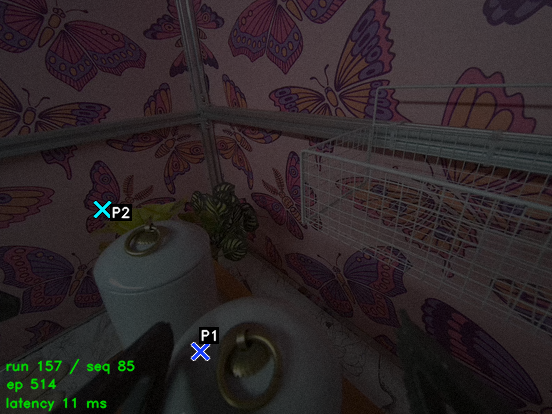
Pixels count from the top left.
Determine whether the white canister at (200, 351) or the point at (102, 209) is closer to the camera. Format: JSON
{"answer": "white canister at (200, 351)"}
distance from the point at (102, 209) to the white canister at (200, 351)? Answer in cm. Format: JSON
{"answer_cm": 65.2}
